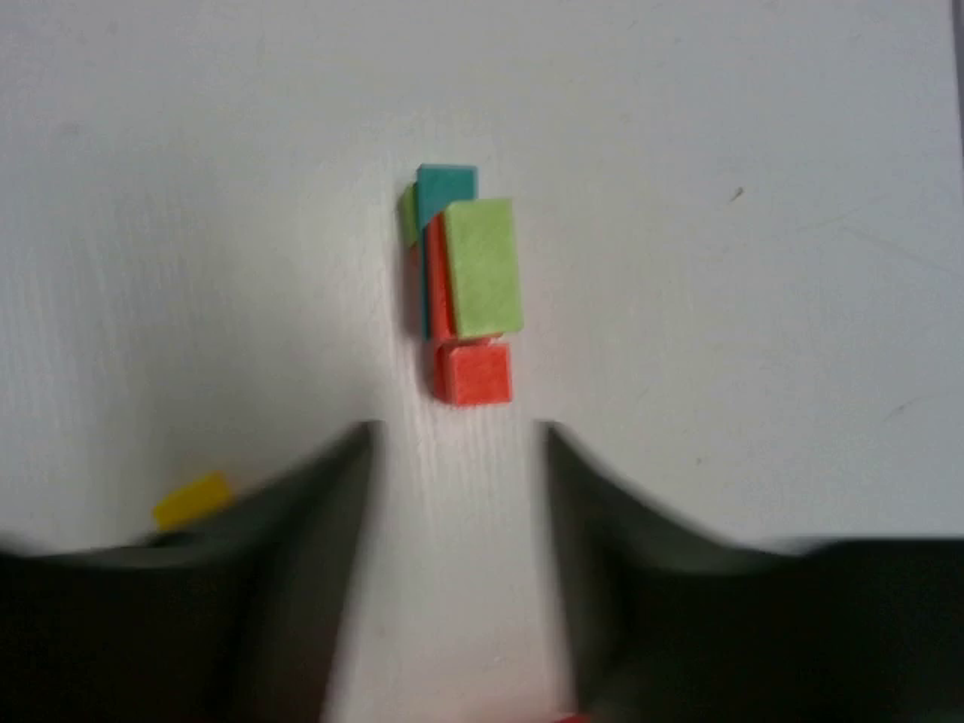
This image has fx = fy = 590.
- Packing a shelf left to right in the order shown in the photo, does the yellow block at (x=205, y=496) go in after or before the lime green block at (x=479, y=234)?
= before
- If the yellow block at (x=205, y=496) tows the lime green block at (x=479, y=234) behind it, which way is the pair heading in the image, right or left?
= left
